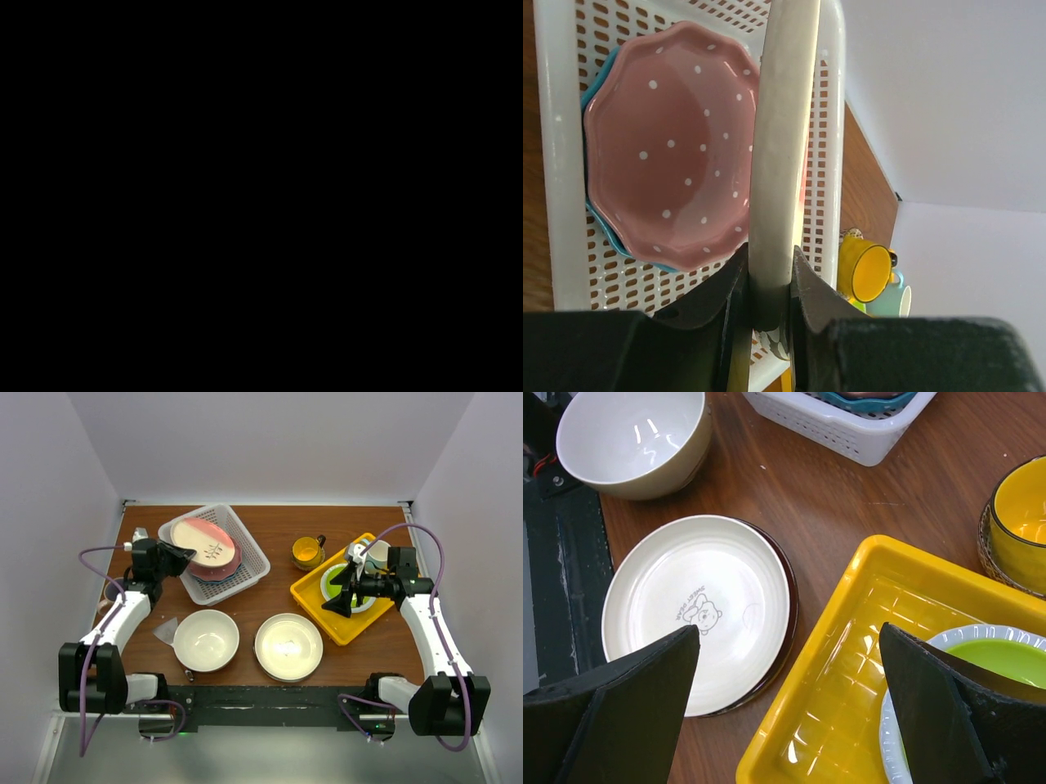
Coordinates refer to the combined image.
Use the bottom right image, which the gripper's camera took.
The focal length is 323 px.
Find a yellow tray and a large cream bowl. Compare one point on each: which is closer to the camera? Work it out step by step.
Yellow tray: at (850, 662), depth ≈ 31.7 cm
Large cream bowl: at (633, 437), depth ≈ 41.6 cm
Comparison: 31.7 < 41.6
Closer: yellow tray
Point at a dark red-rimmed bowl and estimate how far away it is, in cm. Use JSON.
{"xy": [793, 606], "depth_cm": 29.5}
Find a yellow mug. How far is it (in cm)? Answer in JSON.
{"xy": [1021, 514], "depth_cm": 28.5}
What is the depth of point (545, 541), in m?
0.432
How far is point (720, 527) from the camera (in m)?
0.333
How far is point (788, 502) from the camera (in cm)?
38.9
